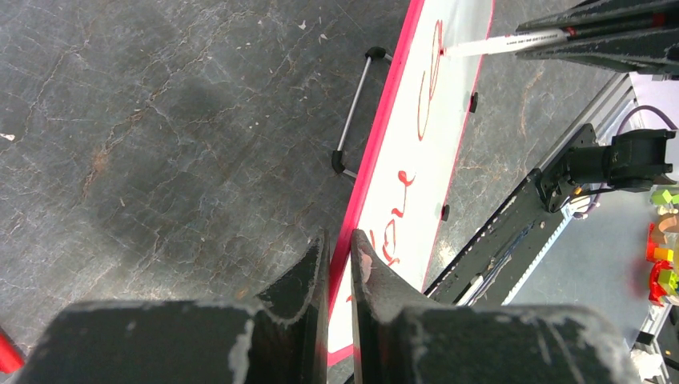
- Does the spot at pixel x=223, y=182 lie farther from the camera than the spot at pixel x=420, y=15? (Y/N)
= Y.
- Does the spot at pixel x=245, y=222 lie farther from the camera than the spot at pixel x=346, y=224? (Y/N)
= Y.
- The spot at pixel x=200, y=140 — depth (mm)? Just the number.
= 315
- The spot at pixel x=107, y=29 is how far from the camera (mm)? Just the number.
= 279
